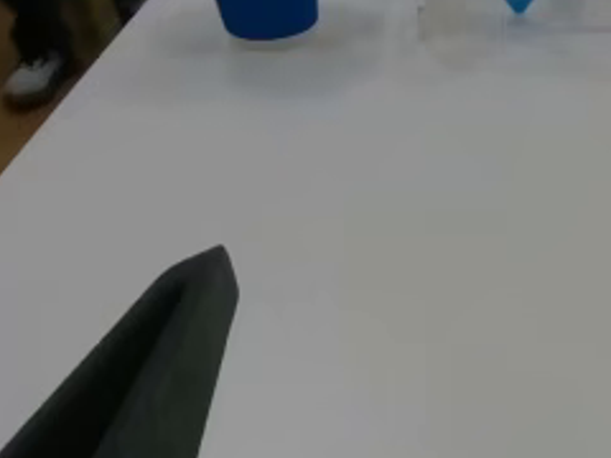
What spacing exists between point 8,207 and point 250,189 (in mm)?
112

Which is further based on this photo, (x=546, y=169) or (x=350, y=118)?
(x=350, y=118)

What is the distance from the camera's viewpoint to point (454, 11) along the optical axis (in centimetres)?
54.9

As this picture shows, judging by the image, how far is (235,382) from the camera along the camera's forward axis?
12.22 inches

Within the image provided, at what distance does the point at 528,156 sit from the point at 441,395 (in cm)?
16.4

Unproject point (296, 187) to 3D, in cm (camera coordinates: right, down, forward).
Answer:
(-0.2, -2.0, 41.0)

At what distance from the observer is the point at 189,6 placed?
1.989 feet

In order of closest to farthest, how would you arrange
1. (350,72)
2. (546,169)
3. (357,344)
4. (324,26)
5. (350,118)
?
(357,344)
(546,169)
(350,118)
(350,72)
(324,26)

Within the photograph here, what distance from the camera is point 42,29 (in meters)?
2.178

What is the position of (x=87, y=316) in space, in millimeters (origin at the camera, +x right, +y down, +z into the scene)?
(-85, 36, 356)

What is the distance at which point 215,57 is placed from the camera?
1.763ft

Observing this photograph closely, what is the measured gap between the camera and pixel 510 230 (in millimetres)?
359

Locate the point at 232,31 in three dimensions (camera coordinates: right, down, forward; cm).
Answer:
(-4.1, -12.1, 54.9)

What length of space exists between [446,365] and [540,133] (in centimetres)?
17.3

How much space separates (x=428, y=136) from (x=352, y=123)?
43 millimetres

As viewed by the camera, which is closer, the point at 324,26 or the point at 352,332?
the point at 352,332

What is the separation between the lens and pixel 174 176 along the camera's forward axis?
0.433 m

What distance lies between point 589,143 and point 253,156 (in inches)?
6.72

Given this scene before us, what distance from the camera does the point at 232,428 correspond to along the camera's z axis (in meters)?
0.293

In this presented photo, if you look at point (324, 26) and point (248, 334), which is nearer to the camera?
point (248, 334)

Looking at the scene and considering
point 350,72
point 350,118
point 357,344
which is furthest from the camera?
point 350,72

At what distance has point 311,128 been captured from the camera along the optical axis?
0.454 meters

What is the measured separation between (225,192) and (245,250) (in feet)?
0.159
